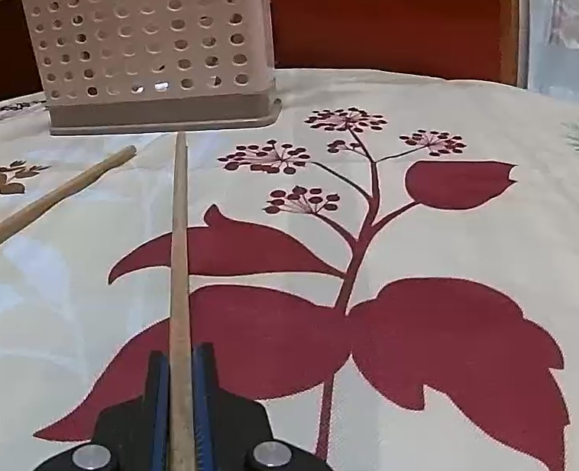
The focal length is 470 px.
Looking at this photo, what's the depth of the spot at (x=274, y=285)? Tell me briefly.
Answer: The spot at (x=274, y=285) is at a depth of 16.4 centimetres.
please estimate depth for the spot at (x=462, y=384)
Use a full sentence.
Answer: The picture puts the spot at (x=462, y=384) at a depth of 12.5 centimetres.
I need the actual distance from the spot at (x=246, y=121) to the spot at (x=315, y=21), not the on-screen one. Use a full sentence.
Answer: From the spot at (x=246, y=121) to the spot at (x=315, y=21) it is 37.3 centimetres.
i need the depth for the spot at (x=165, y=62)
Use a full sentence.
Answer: The picture puts the spot at (x=165, y=62) at a depth of 29.6 centimetres.
